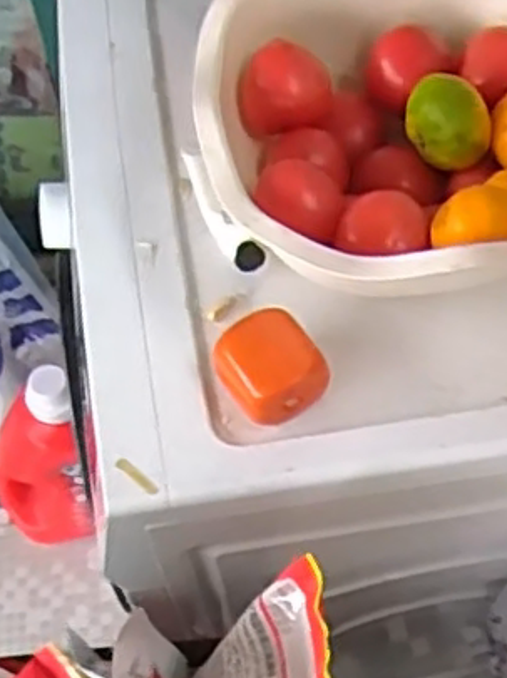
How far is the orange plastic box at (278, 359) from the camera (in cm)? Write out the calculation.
Opposite edges: (237, 320), (305, 410)
Actual span ≈ 7.2 cm
Span in pixels = sqrt((305 - 237)^2 + (410 - 320)^2) = 113 px
Focal length ≈ 970 px
Distance from the camera = focal length * actual span / span in pixels = 970 * 7.2 / 113 = 61.8 cm
